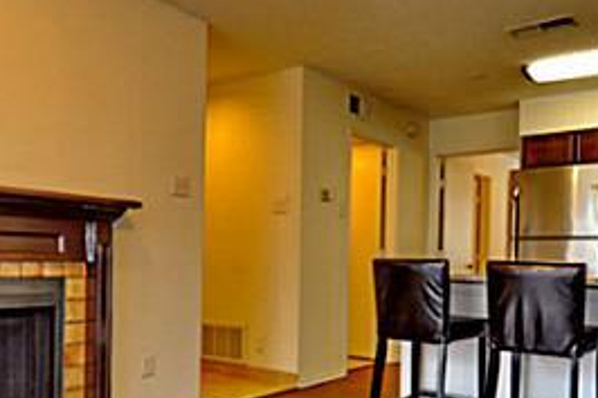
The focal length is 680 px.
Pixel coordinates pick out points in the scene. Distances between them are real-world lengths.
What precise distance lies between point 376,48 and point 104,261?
98.3 inches

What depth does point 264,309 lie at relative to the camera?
5.36m

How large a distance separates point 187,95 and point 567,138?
3435 millimetres

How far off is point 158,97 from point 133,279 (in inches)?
43.1

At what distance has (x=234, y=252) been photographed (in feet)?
18.3

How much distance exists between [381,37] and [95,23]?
6.23 ft

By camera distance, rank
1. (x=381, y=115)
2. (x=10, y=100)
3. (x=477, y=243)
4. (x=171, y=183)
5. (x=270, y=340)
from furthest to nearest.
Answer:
(x=477, y=243), (x=381, y=115), (x=270, y=340), (x=171, y=183), (x=10, y=100)

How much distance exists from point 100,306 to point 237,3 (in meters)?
1.93

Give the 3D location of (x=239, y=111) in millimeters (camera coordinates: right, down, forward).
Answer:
(-499, -710, 5678)

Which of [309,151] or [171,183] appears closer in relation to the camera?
[171,183]

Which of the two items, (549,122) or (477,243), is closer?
(549,122)

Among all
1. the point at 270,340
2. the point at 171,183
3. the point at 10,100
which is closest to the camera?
the point at 10,100

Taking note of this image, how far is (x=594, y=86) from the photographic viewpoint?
19.0 ft

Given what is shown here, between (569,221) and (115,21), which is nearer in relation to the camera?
(115,21)

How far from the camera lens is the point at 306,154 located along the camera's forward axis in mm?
5295

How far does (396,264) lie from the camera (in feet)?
12.3

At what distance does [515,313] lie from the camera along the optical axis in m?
3.38

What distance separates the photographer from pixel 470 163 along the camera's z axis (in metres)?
7.46

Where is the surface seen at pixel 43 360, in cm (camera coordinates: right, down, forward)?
(-129, 82, 332)

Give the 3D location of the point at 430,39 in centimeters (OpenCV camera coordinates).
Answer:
(88, -106, 468)

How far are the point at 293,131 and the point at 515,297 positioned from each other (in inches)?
96.3

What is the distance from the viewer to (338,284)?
224 inches

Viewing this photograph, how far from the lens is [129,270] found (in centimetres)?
383
